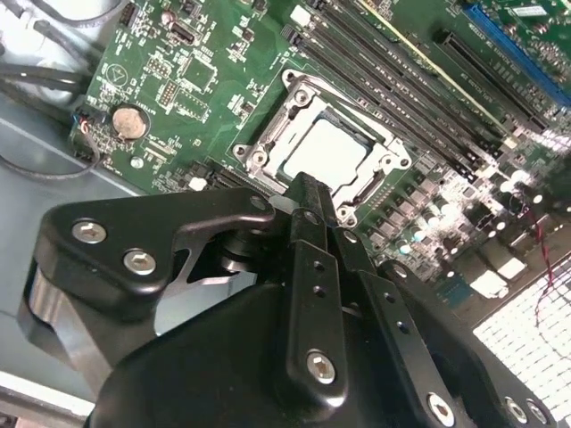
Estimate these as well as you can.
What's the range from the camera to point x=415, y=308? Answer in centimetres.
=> 10.4 cm
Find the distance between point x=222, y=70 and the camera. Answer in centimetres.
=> 21.1 cm
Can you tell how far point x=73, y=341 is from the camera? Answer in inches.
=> 2.7 in
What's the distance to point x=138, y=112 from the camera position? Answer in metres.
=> 0.217 m
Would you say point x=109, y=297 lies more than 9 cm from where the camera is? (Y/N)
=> N
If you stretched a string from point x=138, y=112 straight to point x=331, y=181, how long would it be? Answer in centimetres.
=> 13.0 cm
